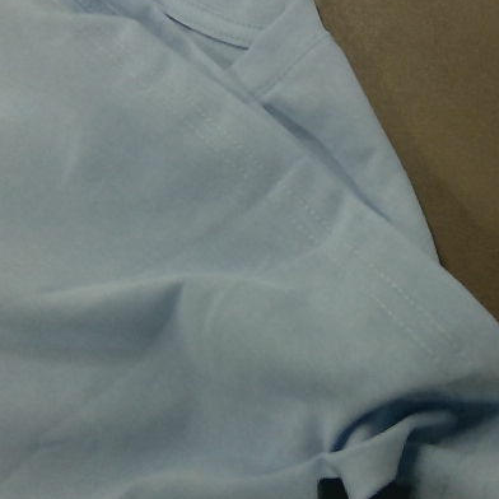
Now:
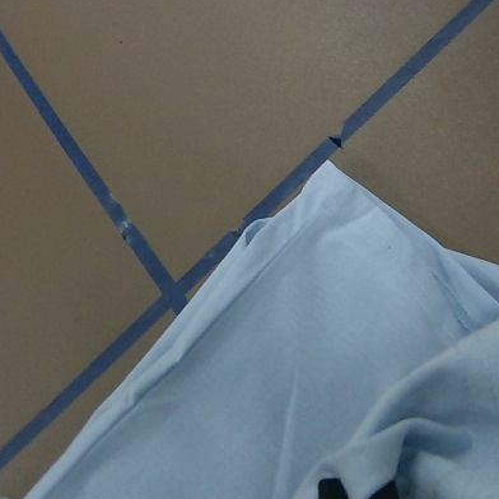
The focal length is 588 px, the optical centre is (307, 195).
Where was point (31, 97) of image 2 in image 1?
out of view
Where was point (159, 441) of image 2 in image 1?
out of view
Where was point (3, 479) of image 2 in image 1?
out of view
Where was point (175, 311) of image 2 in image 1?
out of view
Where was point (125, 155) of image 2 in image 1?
out of view
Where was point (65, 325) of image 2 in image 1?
out of view
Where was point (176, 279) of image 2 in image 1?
out of view
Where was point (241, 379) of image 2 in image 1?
out of view
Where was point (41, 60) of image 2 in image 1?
out of view
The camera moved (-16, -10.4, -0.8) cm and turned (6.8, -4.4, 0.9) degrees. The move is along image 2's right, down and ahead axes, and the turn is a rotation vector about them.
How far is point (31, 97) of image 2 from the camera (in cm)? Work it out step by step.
Match in image 1: out of view, so can't triangulate
Estimated depth ≈ 44.0 cm
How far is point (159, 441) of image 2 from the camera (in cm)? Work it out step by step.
Match in image 1: out of view, so can't triangulate
Estimated depth ≈ 29.9 cm
